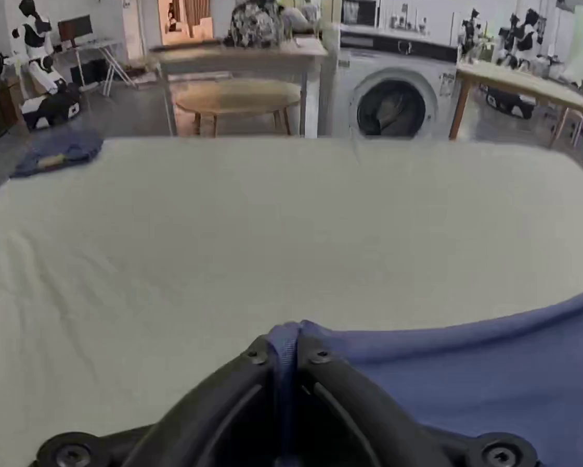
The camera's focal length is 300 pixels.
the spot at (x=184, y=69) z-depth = 48.3 inches.
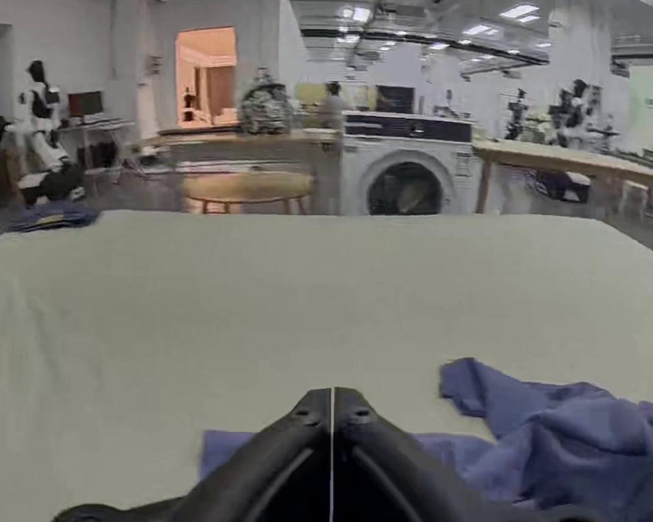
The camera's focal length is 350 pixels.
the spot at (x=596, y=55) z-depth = 174.8 inches.
